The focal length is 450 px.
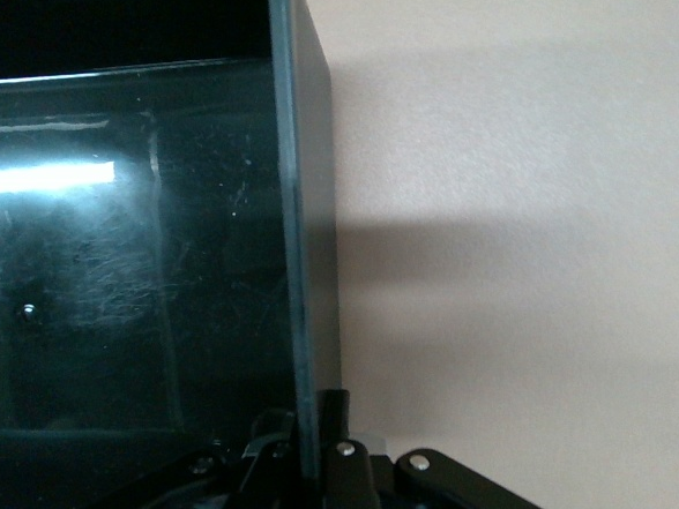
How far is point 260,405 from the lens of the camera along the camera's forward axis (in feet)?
0.692

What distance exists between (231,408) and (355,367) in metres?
0.062

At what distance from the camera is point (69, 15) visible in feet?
0.489

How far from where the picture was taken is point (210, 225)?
20.4 centimetres

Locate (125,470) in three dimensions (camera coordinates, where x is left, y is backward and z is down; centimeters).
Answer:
(10.5, -22.1, 10.6)

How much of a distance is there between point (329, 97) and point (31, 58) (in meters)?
0.127

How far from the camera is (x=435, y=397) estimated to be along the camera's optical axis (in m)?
0.207

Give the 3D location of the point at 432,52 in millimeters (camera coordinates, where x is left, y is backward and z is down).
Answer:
(-41, -193, -88)

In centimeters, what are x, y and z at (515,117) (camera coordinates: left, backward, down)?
(-7.7, -19.2, -6.0)

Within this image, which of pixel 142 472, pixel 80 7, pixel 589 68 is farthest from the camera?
pixel 142 472

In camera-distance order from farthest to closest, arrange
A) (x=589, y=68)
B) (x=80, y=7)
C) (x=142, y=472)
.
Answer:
1. (x=142, y=472)
2. (x=589, y=68)
3. (x=80, y=7)

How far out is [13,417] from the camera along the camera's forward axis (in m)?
0.233

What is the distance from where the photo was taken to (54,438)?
0.750ft

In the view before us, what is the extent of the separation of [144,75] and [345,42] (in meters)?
0.091

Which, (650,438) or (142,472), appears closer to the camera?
(650,438)

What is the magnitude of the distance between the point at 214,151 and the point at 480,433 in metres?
0.177

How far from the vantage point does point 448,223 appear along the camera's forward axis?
0.655 ft

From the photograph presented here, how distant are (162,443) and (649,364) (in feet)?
0.752

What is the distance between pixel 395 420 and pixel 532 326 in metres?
0.078

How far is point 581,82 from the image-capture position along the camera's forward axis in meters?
0.186

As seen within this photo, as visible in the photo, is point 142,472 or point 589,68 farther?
point 142,472

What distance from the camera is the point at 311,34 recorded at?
121 mm

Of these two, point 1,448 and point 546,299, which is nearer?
point 546,299
